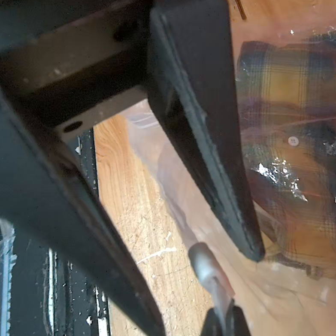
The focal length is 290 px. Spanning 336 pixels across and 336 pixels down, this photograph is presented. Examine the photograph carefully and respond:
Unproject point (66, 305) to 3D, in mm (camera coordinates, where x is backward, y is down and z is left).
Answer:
(-377, 152, 115)

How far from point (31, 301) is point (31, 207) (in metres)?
0.367

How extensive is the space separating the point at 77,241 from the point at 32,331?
0.358m

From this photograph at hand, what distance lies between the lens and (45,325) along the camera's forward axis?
0.376 metres

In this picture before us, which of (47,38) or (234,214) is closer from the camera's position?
(47,38)

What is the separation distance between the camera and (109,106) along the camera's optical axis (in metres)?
0.112

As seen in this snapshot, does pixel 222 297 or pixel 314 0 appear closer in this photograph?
pixel 222 297

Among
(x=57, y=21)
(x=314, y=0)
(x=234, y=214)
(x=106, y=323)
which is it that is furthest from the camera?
(x=314, y=0)

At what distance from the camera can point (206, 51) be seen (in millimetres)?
76

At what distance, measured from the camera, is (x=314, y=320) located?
0.909 ft

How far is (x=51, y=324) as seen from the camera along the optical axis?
0.374 m

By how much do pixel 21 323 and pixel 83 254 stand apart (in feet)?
1.197

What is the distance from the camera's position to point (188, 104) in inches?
3.19

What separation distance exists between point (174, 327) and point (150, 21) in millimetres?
316

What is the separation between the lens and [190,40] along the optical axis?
0.246 ft

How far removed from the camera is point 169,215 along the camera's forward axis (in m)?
0.375

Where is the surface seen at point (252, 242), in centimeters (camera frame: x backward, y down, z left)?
(-9.8, 2.5, -3.0)
